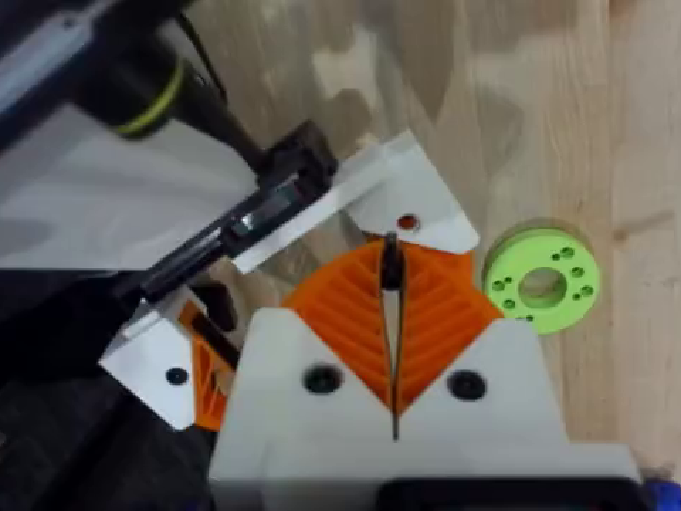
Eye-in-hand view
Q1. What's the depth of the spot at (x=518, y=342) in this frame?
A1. about 12 cm

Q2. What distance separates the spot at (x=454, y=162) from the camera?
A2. about 38 cm

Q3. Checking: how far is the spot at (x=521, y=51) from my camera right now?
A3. about 34 cm

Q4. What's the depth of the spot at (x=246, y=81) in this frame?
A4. about 38 cm

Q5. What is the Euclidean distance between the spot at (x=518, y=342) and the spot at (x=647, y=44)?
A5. about 31 cm

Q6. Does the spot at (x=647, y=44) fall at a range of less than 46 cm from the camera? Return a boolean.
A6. true

